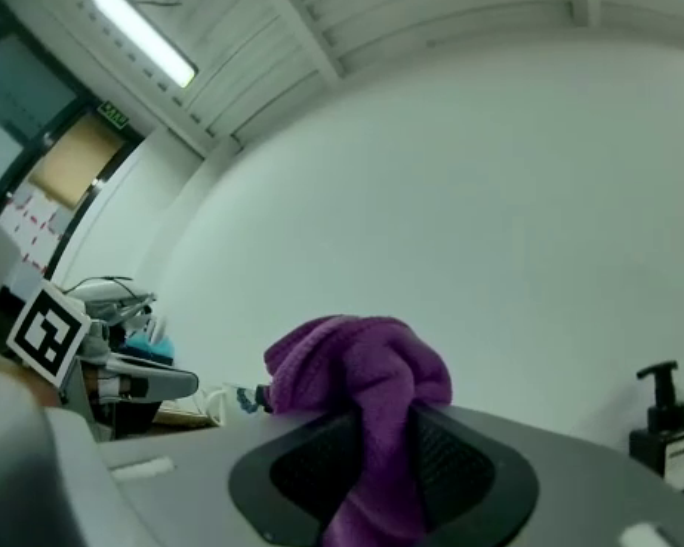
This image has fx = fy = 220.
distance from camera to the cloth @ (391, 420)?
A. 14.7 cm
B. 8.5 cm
B.
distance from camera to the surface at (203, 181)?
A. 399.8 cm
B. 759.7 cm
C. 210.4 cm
C.
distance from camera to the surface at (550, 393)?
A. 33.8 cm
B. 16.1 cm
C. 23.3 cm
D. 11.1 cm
B.
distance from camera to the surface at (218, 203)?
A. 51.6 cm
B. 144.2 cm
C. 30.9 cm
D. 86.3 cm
B.
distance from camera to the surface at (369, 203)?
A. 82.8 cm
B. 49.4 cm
B.
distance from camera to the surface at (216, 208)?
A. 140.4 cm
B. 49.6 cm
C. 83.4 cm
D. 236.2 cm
A.
